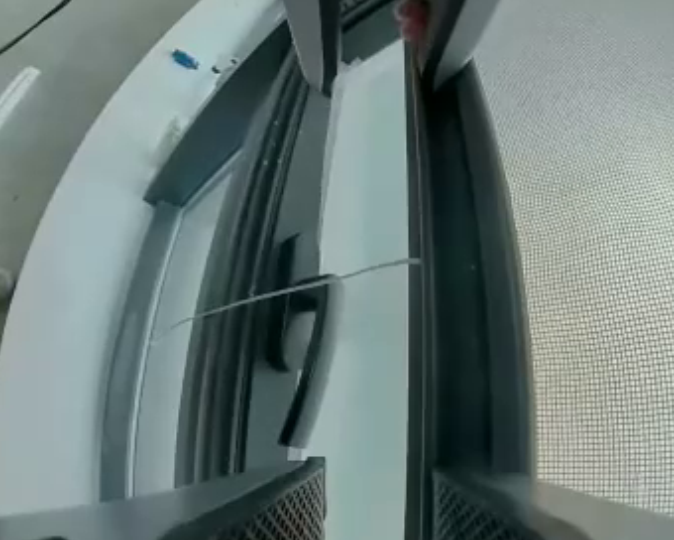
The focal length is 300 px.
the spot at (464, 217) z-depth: 12.5cm.
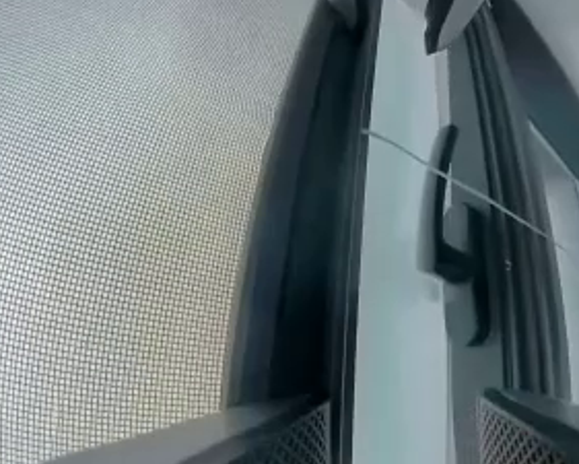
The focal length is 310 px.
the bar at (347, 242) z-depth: 11.2cm.
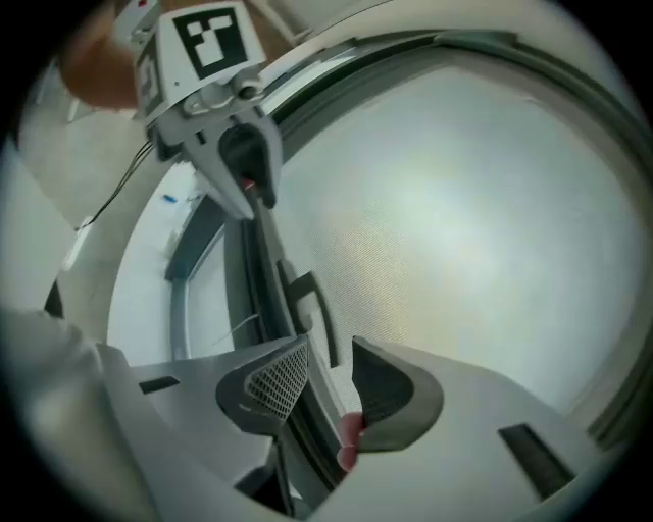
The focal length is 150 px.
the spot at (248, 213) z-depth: 12.5cm.
